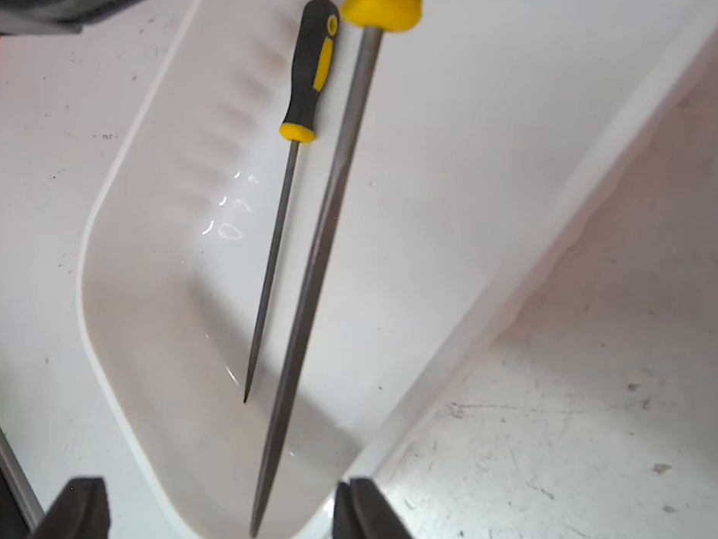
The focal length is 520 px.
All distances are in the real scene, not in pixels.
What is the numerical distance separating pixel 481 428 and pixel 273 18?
0.190m

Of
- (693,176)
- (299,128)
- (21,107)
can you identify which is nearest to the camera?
(693,176)

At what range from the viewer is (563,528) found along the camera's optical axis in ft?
0.611

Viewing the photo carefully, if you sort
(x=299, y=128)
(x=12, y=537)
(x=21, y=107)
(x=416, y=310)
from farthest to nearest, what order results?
1. (x=21, y=107)
2. (x=12, y=537)
3. (x=299, y=128)
4. (x=416, y=310)

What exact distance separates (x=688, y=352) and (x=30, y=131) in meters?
0.458

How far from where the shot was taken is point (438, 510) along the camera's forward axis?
0.666 feet

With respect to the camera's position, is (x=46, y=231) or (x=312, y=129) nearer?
(x=312, y=129)

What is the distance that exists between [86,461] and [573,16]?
12.88 inches

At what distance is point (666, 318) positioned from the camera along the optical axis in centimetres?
18.0

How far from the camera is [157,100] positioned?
0.725 feet

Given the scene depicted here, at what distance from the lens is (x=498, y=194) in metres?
0.203

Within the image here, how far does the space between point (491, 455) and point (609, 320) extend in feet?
0.183

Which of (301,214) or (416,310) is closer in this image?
(416,310)

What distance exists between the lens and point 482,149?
0.680 feet

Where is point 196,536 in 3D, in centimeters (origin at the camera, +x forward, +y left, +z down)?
(17.1, 5.4, 8.2)

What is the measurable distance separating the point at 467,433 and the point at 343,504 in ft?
0.370

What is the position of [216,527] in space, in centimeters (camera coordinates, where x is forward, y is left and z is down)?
(17.8, 5.0, 8.1)

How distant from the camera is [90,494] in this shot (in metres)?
0.083

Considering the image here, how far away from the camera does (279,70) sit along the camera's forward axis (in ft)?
0.842

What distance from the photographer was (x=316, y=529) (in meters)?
0.152

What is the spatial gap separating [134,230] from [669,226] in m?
0.209

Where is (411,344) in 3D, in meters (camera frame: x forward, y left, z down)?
(0.213, -0.017, 0.026)

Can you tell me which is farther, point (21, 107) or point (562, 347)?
point (21, 107)
